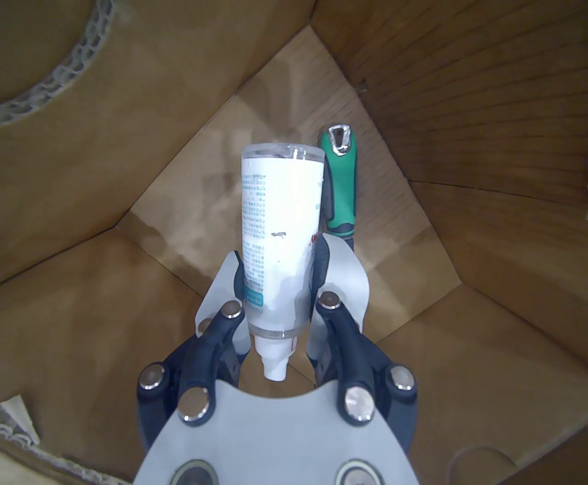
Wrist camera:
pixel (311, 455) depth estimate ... 5 centimeters.
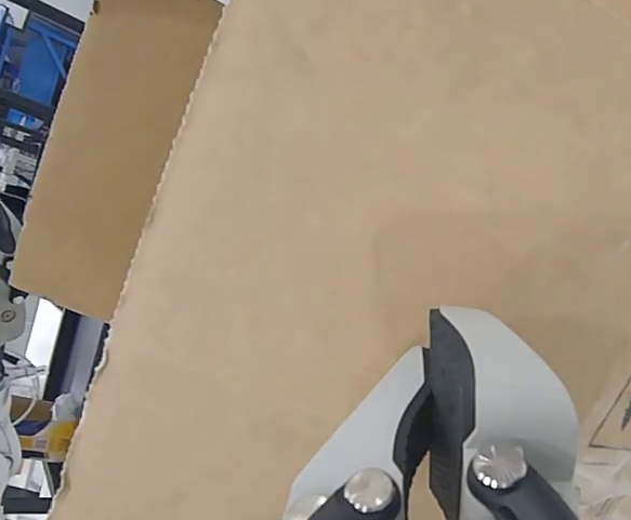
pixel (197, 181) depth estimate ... 13 centimeters.
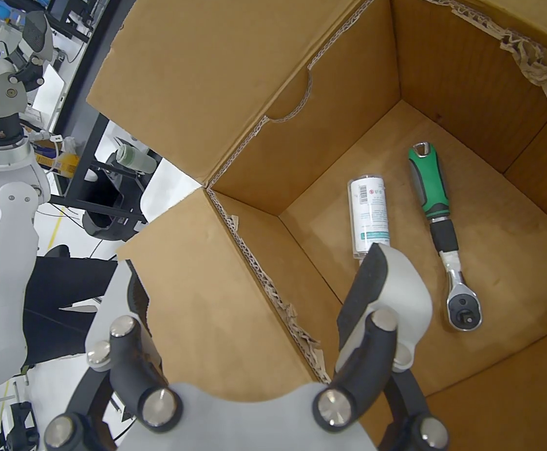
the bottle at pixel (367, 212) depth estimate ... 27 centimeters.
